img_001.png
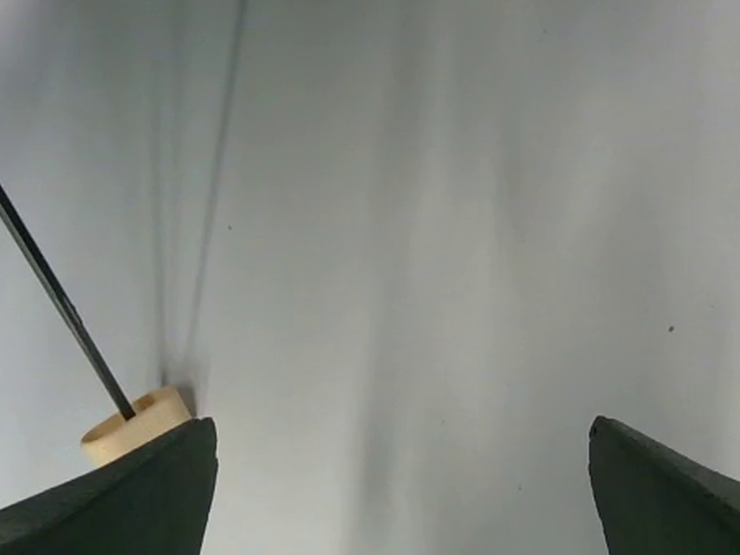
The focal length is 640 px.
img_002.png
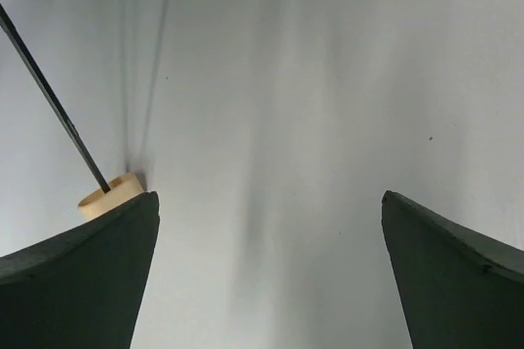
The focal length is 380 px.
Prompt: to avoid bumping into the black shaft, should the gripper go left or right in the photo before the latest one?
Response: right

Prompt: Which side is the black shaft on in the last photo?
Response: left

